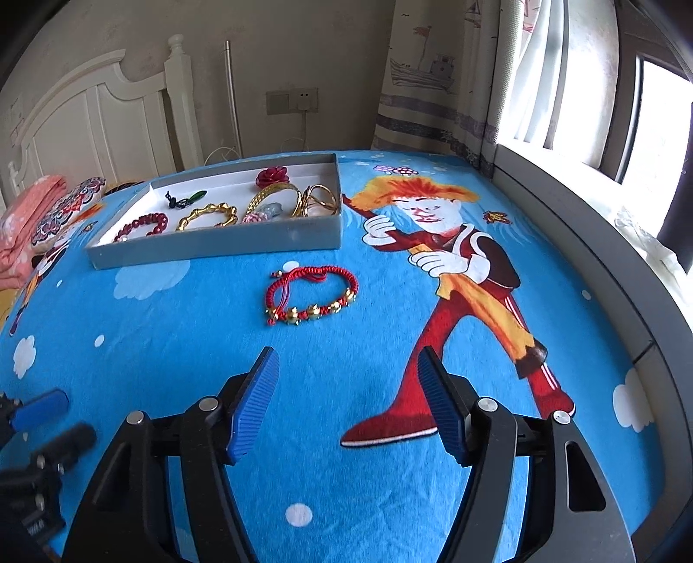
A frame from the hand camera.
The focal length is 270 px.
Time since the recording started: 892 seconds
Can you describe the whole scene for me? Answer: A box-like tray of jewelry sits on a blue cartoon-printed cloth, with a red cord bracelet with gold beads lying in front of it. Behind are a white headboard and a plain wall with a socket, and there are curtains and a window on the right. Black gripper jaws with blue pads reach in from the bottom.
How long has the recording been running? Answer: 892 seconds
Can you see whether point (279, 163) or the bed at (173, 347) is farther from the camera? Answer in a sentence. Answer: That's point (279, 163).
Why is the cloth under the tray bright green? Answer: The cloth isn't green; it is blue with a cartoon figure and white cloud shapes.
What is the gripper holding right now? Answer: Nothing, it's empty.
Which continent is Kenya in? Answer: Africa
How much distance separates the camera from point (365, 311) in cm? No need to be exact. Answer in a sentence. Answer: That's 18 cm.
Can you tell me which is farther away, point (133, 280) or point (422, 411)? Answer in a sentence. Answer: Point (133, 280) is the more distant one.
